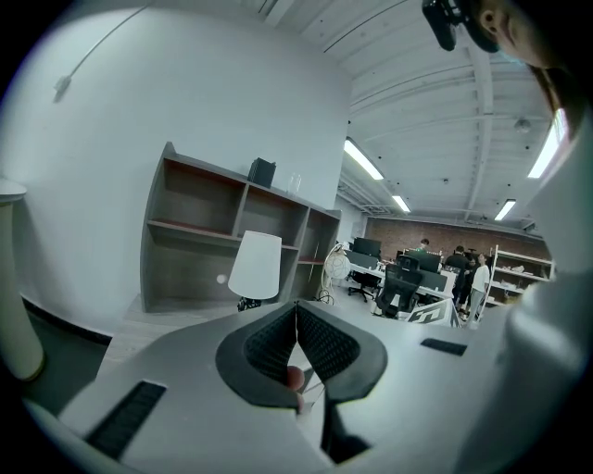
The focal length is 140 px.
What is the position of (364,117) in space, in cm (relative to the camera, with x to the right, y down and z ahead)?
(96.2, -168.2, 149.6)

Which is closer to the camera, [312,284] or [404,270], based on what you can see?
[312,284]

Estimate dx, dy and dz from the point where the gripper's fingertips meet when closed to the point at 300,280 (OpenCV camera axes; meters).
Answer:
(0.019, 0.216, 0.704)

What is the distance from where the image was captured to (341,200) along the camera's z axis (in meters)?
4.495

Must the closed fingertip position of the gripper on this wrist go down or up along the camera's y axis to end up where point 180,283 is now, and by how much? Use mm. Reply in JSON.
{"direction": "down", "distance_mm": 139}

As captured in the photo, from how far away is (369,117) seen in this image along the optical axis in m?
1.469

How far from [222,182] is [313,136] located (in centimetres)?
61.0

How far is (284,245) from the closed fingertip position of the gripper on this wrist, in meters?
0.470

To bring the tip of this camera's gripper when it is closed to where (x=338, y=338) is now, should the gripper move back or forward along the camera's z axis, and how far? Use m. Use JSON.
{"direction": "back", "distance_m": 0.045}

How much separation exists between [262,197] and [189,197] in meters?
0.303

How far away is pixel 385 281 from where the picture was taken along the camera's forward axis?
165.2 cm

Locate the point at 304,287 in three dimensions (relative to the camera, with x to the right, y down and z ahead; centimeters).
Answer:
(5.1, 32.1, 84.1)

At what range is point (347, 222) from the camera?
4.821m

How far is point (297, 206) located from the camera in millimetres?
653

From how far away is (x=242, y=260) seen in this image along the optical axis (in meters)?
0.344

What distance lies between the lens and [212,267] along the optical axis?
0.529 meters

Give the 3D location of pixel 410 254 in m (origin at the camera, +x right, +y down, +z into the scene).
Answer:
(1.842, 0.289, 1.870)

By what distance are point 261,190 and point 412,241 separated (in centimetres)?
595.6

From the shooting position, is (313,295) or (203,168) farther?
(313,295)

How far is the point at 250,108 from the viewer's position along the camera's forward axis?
0.504m

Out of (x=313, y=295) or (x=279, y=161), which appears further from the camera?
(x=313, y=295)

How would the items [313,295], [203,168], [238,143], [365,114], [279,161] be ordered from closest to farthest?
[203,168]
[238,143]
[279,161]
[313,295]
[365,114]

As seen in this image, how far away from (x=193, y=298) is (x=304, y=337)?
2.035ft

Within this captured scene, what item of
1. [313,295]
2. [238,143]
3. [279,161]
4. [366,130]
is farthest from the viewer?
[366,130]

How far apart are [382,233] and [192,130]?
247.53 inches

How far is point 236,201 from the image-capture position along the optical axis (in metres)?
0.535

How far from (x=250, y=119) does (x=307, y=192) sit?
18.44 inches
